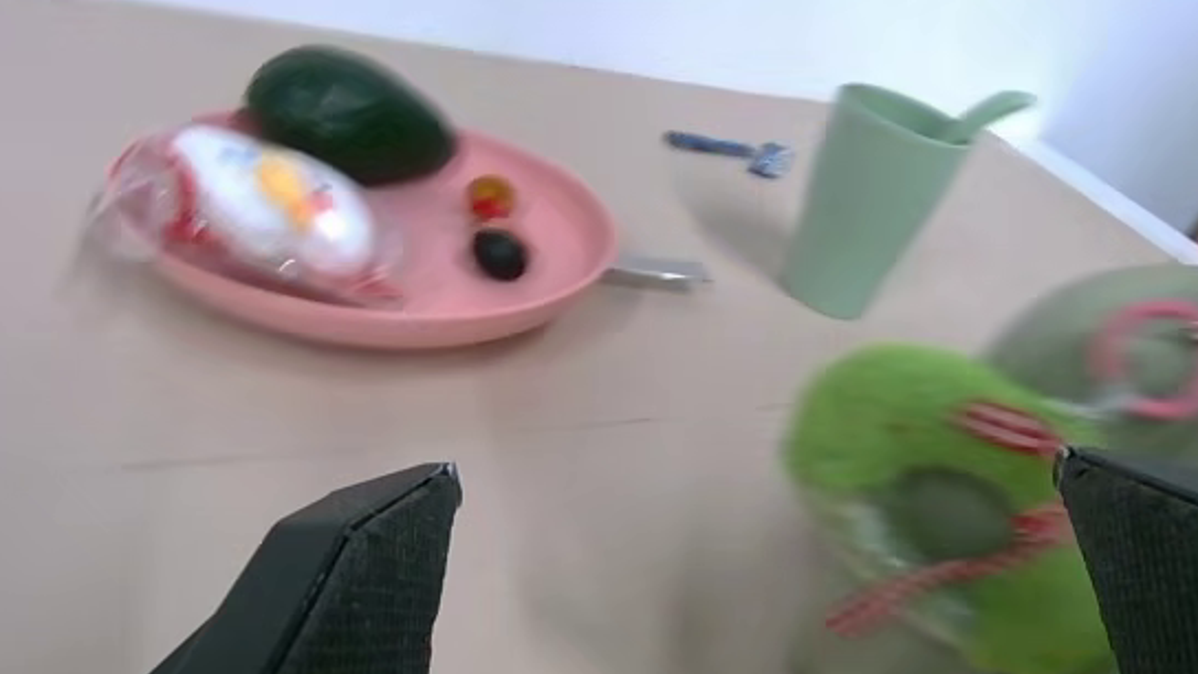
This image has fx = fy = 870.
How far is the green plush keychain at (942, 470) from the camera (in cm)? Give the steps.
True span: about 5.9 cm
Edge pixels: (936, 348), (951, 639)
Apparent span = sqrt((951 - 936)^2 + (639 - 348)^2) = 291 px
Depth = focal length * true span / apparent span = 870 * 5.9 / 291 = 17.6 cm
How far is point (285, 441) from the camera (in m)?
0.286
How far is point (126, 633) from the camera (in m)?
0.218
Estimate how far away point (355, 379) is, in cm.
31.8
